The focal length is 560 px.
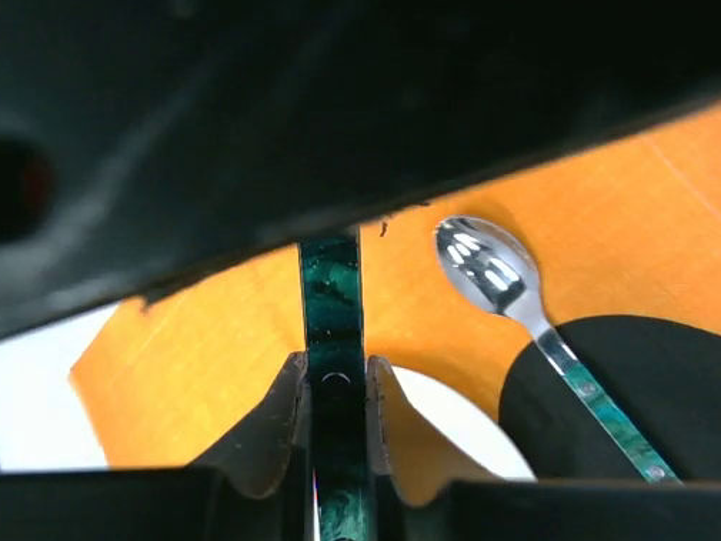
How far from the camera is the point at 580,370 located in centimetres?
27.2

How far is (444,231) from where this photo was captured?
0.295 metres

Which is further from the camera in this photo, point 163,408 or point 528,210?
point 163,408

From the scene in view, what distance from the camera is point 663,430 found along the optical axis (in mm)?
255

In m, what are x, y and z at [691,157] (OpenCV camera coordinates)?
(0.145, -0.049, 0.251)

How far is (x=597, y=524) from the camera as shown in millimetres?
32

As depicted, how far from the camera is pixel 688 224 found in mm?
251

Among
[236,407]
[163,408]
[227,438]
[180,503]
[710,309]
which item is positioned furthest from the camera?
[163,408]

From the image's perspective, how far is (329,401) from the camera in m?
0.114

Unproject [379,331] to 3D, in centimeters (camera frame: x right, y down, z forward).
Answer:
(1.1, 3.8, 34.0)

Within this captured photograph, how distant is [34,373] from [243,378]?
0.351 meters

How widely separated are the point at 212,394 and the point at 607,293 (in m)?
0.299

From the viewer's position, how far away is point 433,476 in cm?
7.1

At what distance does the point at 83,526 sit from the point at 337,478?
0.092 meters

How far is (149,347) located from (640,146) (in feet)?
1.325

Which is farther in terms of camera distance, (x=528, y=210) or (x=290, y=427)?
(x=528, y=210)

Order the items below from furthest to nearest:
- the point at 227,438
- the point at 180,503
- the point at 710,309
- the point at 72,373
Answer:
the point at 72,373, the point at 710,309, the point at 227,438, the point at 180,503

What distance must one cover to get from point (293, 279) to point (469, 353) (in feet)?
0.444

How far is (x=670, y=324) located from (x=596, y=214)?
2.39 inches

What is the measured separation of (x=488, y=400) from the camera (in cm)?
30.3

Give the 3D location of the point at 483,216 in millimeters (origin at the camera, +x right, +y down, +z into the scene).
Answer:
(66, -29, 305)

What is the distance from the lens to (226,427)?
422 mm

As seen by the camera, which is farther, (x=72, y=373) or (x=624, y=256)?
(x=72, y=373)
